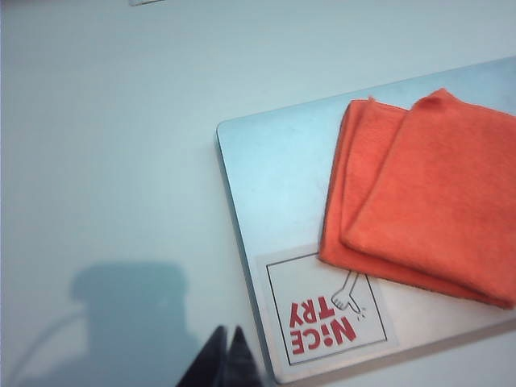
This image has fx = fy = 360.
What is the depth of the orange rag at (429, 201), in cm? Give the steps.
Actual size: about 16.8 cm
Edge pixels: (415, 285), (449, 94)
Size in pixels = sqrt((449 - 415)^2 + (285 - 94)^2) = 194 px
Distance from the camera = focal length * actual size / size in pixels = 360 * 16.8 / 194 = 31.2 cm
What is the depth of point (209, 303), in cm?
30.6
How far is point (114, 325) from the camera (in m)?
0.301
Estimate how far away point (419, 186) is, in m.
0.301
